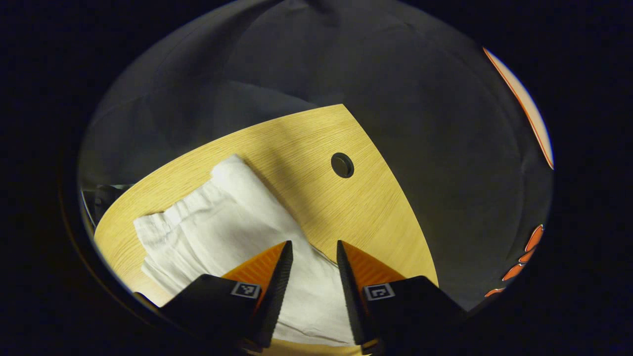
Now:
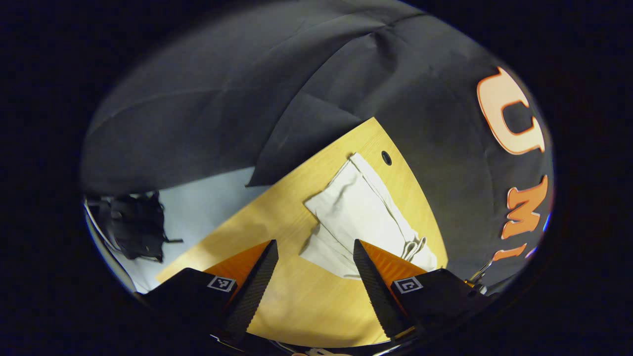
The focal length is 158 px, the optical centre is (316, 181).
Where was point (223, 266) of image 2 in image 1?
on the gripper
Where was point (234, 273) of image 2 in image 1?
on the gripper
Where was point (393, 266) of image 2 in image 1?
on the gripper
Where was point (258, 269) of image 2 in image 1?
on the gripper
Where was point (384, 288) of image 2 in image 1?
on the gripper
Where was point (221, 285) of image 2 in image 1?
on the gripper
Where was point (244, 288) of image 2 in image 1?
on the gripper
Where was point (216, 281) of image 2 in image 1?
on the gripper
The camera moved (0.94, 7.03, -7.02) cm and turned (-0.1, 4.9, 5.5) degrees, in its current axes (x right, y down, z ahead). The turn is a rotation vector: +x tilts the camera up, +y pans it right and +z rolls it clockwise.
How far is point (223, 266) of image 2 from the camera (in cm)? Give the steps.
Match in image 1: it moves with the camera, so can't triangulate
Estimated depth ≈ 8.7 cm
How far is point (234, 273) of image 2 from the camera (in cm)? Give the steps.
Match in image 1: it moves with the camera, so can't triangulate
Estimated depth ≈ 8.0 cm
